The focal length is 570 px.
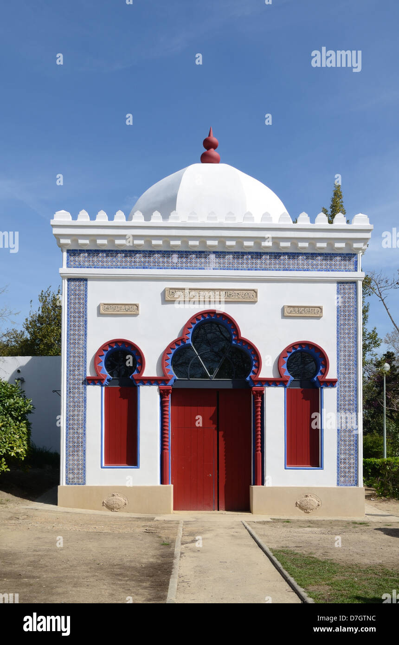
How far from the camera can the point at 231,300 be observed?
1327 centimetres

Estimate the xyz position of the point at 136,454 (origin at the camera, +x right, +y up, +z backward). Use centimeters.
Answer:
(-143, -296, -1293)

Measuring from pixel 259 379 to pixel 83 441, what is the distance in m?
4.19

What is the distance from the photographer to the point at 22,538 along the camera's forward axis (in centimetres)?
955

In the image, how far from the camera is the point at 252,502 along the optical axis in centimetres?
1283

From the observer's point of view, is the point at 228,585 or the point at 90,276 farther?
the point at 90,276

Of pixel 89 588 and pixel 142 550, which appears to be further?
pixel 142 550

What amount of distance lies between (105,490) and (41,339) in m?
16.6

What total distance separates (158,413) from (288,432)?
3.00 metres

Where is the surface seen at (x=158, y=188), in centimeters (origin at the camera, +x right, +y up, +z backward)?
(-110, 362, -1551)

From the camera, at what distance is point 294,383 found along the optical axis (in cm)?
1330

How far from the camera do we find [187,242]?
519 inches

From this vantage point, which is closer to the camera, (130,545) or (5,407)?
(130,545)

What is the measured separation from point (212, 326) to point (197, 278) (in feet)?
3.90

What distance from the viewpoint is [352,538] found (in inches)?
406

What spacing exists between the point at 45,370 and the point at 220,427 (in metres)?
7.06

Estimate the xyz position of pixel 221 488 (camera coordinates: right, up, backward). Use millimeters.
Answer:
(497, -3819, -13211)

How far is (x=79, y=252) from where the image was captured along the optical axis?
1325 cm

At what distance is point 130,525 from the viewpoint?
1130 centimetres

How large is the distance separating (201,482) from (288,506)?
2027 mm

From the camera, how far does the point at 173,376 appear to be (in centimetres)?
1306
